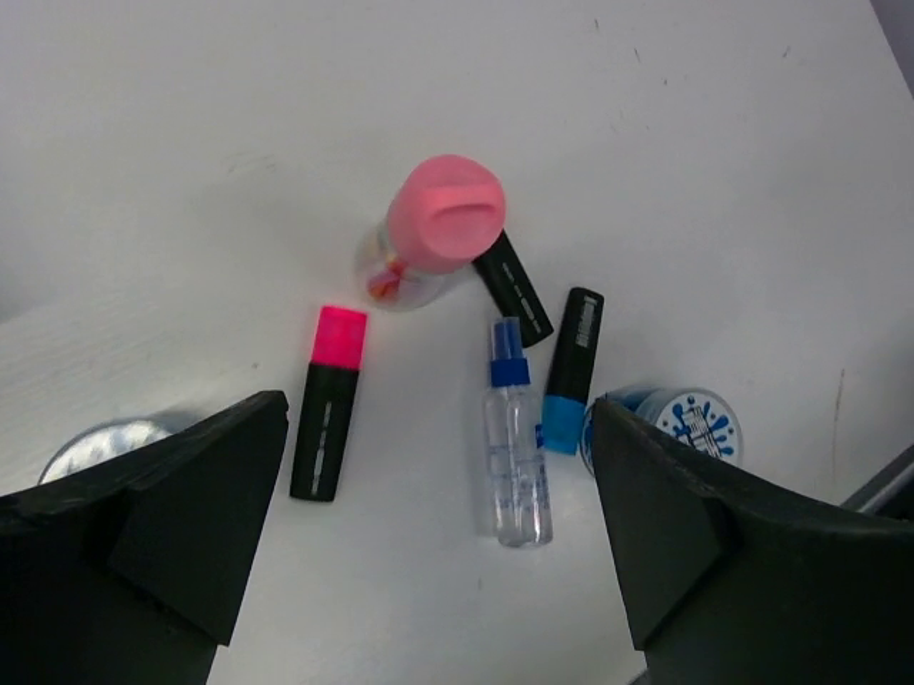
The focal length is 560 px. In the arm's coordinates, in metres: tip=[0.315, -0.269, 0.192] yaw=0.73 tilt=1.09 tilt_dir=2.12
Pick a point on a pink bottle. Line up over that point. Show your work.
Pink bottle: pixel (446, 214)
Spot straight below the gripper: (347, 428)
Error right in the picture ≈ 0.016 m
Error up in the picture ≈ 0.075 m
Picture right, in the arm's axes = (cos(yaw), sin(yaw)) = (cos(0.73), sin(0.73)) = (0.745, 0.667)
Picture up, in the arm's axes = (-sin(yaw), cos(yaw)) = (-0.667, 0.745)
Move = error right × picture right + error up × picture up = 0.016 × (0.745, 0.667) + 0.075 × (-0.667, 0.745) = (-0.038, 0.067) m
New position = tip + move = (0.315, -0.269) + (-0.038, 0.067) = (0.277, -0.202) m
Length of the move = √((-0.038)² + 0.067²) = 0.077 m
Already lined up (within 0.02 m)? 0.077 ≥ 0.02, so no
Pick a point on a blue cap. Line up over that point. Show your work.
Blue cap: pixel (563, 414)
Spot straight below the gripper: (347, 428)
Error right in the picture ≈ 0.128 m
Error up in the picture ≈ 0.011 m
Picture right, in the arm's axes = (cos(yaw), sin(yaw)) = (cos(0.73), sin(0.73)) = (0.745, 0.667)
Picture up, in the arm's axes = (-sin(yaw), cos(yaw)) = (-0.667, 0.745)
Move = error right × picture right + error up × picture up = 0.128 × (0.745, 0.667) + 0.011 × (-0.667, 0.745) = (0.088, 0.094) m
New position = tip + move = (0.315, -0.269) + (0.088, 0.094) = (0.403, -0.175) m
Length of the move = √(0.088² + 0.094²) = 0.129 m
Already lined up (within 0.02 m)? 0.129 ≥ 0.02, so no
